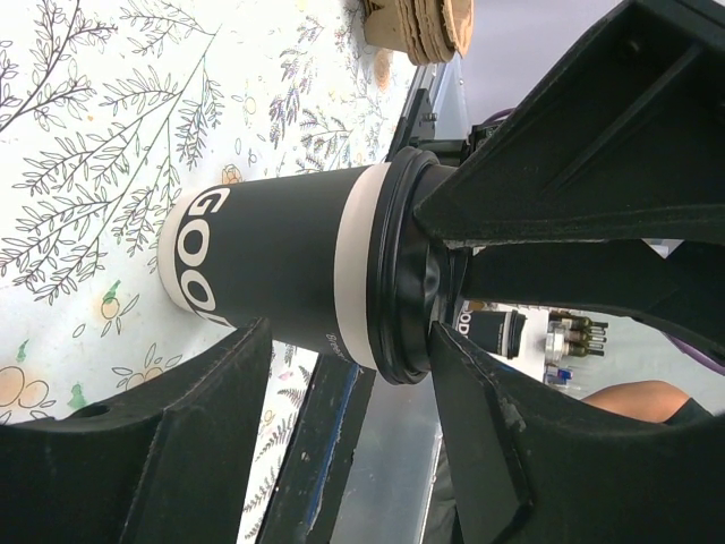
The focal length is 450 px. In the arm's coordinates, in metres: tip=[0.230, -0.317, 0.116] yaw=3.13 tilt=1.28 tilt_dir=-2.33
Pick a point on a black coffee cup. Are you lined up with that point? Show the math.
Black coffee cup: at (284, 266)
Where the gripper would land, going straight down: (349, 329)
Offset right in the image: about -0.005 m
Offset up in the image: about 0.020 m
Image right, in the arm's axes = (cos(yaw), sin(yaw)) = (cos(3.13), sin(3.13)) = (-1.000, 0.012)
Image up, in the arm's axes = (-sin(yaw), cos(yaw)) = (-0.012, -1.000)
Move = offset right * image right + offset up * image up = -0.005 * (-1.000, 0.012) + 0.020 * (-0.012, -1.000) = (0.005, -0.020) m
New position = tip + move = (0.230, -0.317) + (0.005, -0.020) = (0.235, -0.337) m
Length of the move = sqrt(0.005^2 + (-0.020)^2) = 0.021 m
Lined up (within 0.02 m)? 0.021 >= 0.02, so no
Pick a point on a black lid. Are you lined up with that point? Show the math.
Black lid: at (402, 273)
Where the gripper would land, going straight down: (349, 329)
Offset right in the image: about -0.004 m
Offset up in the image: about 0.020 m
Image right, in the arm's axes = (cos(yaw), sin(yaw)) = (cos(3.13), sin(3.13)) = (-1.000, 0.012)
Image up, in the arm's axes = (-sin(yaw), cos(yaw)) = (-0.012, -1.000)
Move = offset right * image right + offset up * image up = -0.004 * (-1.000, 0.012) + 0.020 * (-0.012, -1.000) = (0.004, -0.020) m
New position = tip + move = (0.230, -0.317) + (0.004, -0.020) = (0.234, -0.337) m
Length of the move = sqrt(0.004^2 + (-0.020)^2) = 0.02040 m
Lined up (within 0.02 m)? 0.02040 >= 0.02, so no
